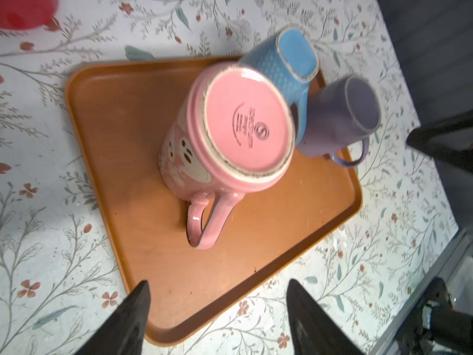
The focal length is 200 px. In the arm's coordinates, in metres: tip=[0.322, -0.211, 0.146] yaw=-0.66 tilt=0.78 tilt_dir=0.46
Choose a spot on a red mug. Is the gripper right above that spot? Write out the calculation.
Red mug: at (5, 14)
Where the gripper would land: (167, 256)
Gap right in the image ≈ -0.147 m
Gap up in the image ≈ 0.192 m
Image right, in the arm's axes = (cos(yaw), sin(yaw)) = (cos(-0.66), sin(-0.66)) = (0.790, -0.613)
Image up, in the arm's axes = (-sin(yaw), cos(yaw)) = (0.613, 0.790)
Move = gap right × image right + gap up × image up = -0.147 × (0.790, -0.613) + 0.192 × (0.613, 0.790) = (0.002, 0.242) m
Goal = tip + move = (0.322, -0.211) + (0.002, 0.242) = (0.324, 0.031) m
Distance to move = √(0.002² + 0.242²) = 0.242 m
Lined up (within 0.02 m)? 0.242 ≥ 0.02, so no
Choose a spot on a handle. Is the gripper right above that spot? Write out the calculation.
Handle: at (202, 239)
Where the gripper would land: (167, 256)
Gap right in the image ≈ 0.019 m
Gap up in the image ≈ 0.018 m
Image right, in the arm's axes = (cos(yaw), sin(yaw)) = (cos(-0.66), sin(-0.66)) = (0.790, -0.613)
Image up, in the arm's axes = (-sin(yaw), cos(yaw)) = (0.613, 0.790)
Move = gap right × image right + gap up × image up = 0.019 × (0.790, -0.613) + 0.018 × (0.613, 0.790) = (0.026, 0.003) m
Goal = tip + move = (0.322, -0.211) + (0.026, 0.003) = (0.348, -0.208) m
Distance to move = √(0.026² + 0.003²) = 0.026 m
Lined up (within 0.02 m)? 0.026 ≥ 0.02, so no
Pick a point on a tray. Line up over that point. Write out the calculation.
Tray: at (124, 99)
Where the gripper would land: (167, 256)
Gap right in the image ≈ -0.055 m
Gap up in the image ≈ 0.154 m
Image right, in the arm's axes = (cos(yaw), sin(yaw)) = (cos(-0.66), sin(-0.66)) = (0.790, -0.613)
Image up, in the arm's axes = (-sin(yaw), cos(yaw)) = (0.613, 0.790)
Move = gap right × image right + gap up × image up = -0.055 × (0.790, -0.613) + 0.154 × (0.613, 0.790) = (0.051, 0.155) m
Goal = tip + move = (0.322, -0.211) + (0.051, 0.155) = (0.373, -0.056) m
Distance to move = √(0.051² + 0.155²) = 0.163 m
Lined up before moving (within 0.02 m)? 0.163 ≥ 0.02, so no
